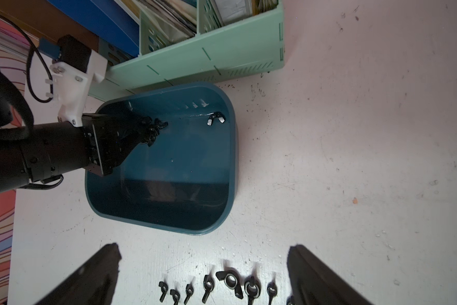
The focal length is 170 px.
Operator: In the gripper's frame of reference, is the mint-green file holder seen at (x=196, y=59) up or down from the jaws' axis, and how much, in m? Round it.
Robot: Approximately 0.09 m up.
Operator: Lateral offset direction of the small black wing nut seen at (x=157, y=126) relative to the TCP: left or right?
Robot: Looks like left.
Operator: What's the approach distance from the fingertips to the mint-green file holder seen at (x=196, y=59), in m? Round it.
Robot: That'd be 0.19 m.
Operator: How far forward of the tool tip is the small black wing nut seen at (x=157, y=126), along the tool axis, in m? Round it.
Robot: Around 0.23 m to go.
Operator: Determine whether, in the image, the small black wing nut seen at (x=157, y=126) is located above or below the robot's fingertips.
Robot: In the image, the small black wing nut seen at (x=157, y=126) is above the robot's fingertips.
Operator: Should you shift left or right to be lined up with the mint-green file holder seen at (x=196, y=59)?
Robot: Going by the photo, left.
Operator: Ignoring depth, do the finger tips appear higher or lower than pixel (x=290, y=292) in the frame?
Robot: The finger tips are higher in the frame.
